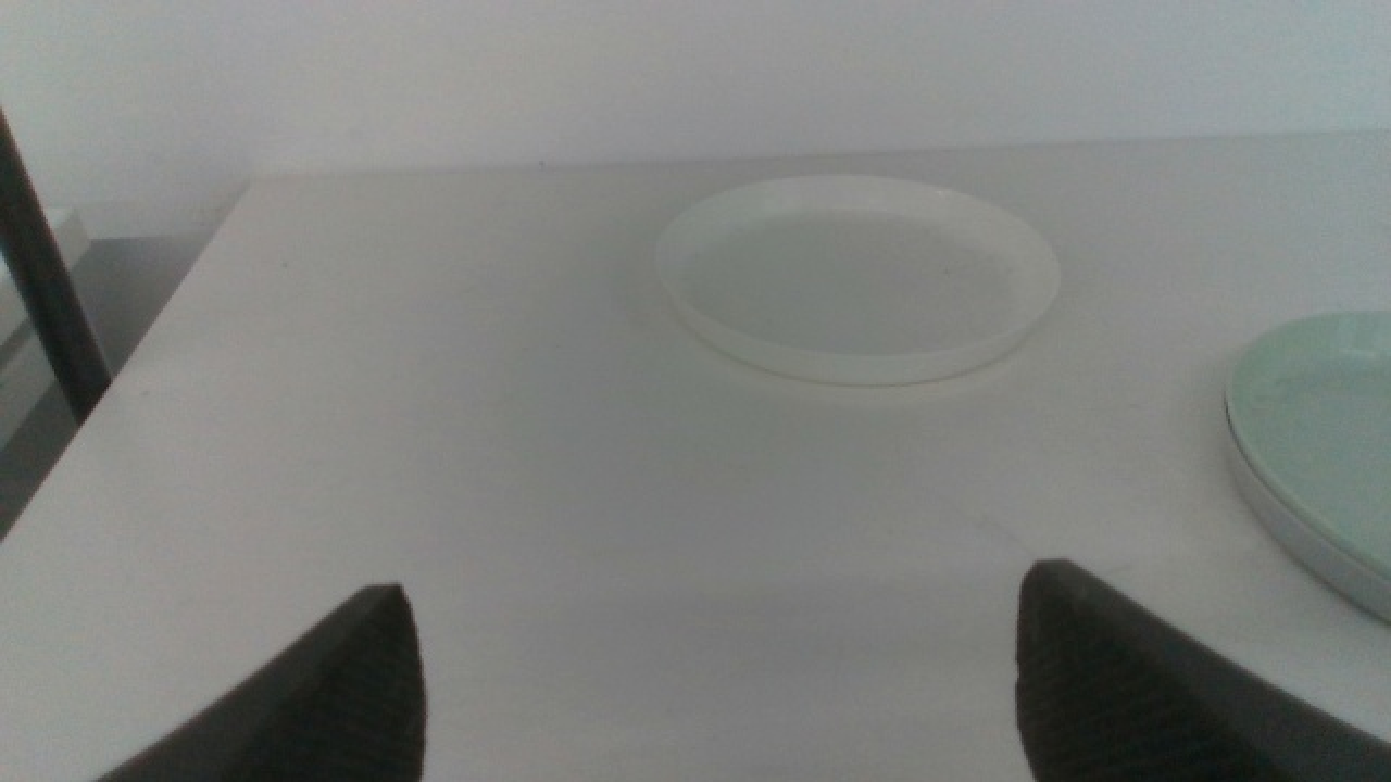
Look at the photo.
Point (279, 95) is 0.05 meters above the table.
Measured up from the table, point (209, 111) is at 0.04 meters.
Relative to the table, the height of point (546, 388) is 0.00 meters.
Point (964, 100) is 0.03 meters above the table.
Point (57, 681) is 0.00 meters above the table.
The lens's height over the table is 0.23 meters.
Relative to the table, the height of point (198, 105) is 0.05 meters.
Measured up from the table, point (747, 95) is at 0.04 meters.
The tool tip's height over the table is 0.14 meters.
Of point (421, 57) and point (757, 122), point (757, 122) is lower.
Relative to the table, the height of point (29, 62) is 0.08 meters.
